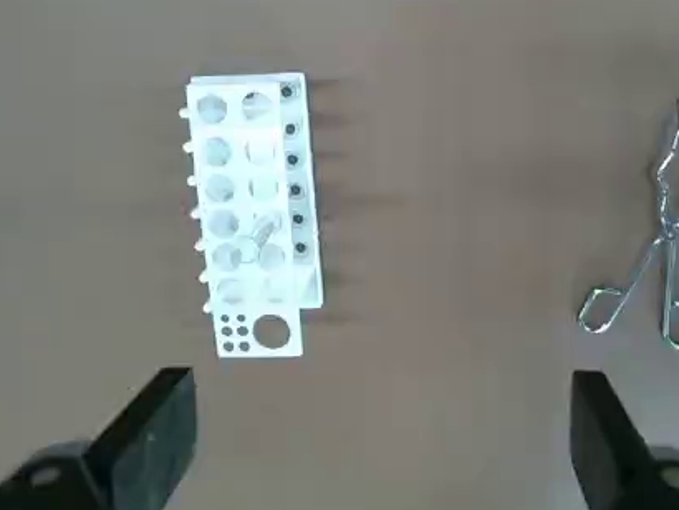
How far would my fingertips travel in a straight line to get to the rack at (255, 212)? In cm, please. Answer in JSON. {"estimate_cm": 36.1}
